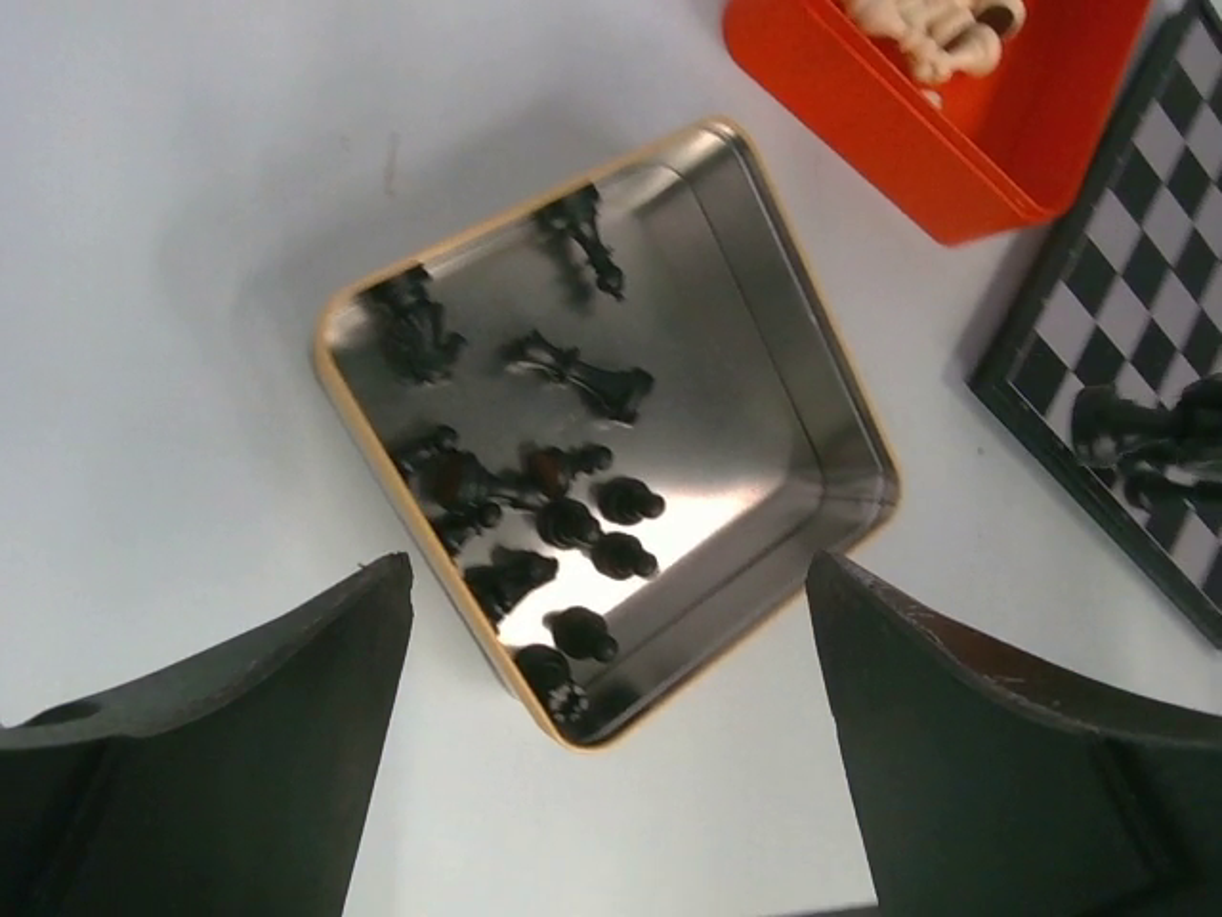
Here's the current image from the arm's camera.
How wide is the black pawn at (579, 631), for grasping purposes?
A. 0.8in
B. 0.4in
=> A
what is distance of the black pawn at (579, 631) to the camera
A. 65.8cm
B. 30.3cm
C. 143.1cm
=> B
